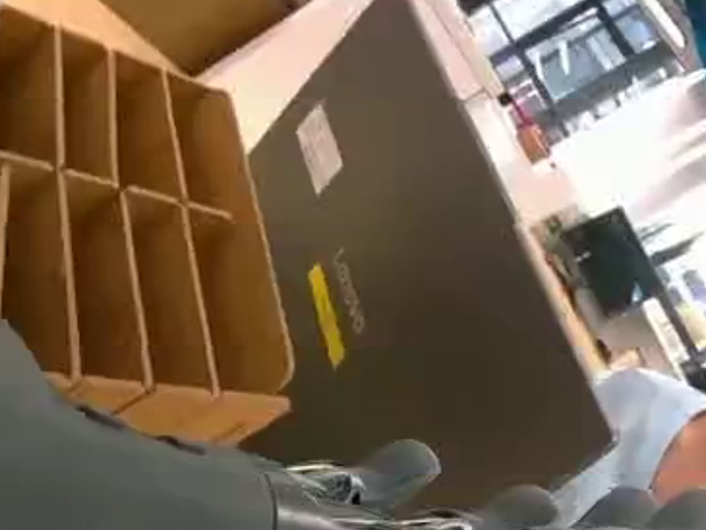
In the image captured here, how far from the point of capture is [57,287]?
0.346 meters

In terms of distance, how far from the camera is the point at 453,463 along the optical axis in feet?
1.330

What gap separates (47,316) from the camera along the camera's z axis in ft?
1.124

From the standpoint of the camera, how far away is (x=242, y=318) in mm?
408

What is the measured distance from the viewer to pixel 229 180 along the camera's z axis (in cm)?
44.1
